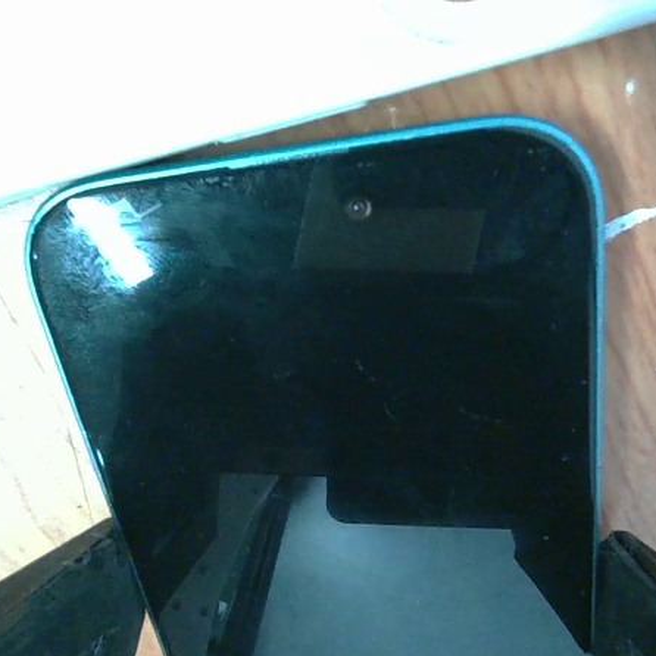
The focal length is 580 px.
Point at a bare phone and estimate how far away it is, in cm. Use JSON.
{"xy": [328, 349], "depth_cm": 8.0}
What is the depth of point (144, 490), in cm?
8.7
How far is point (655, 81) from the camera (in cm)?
7.2
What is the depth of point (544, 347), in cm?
7.9
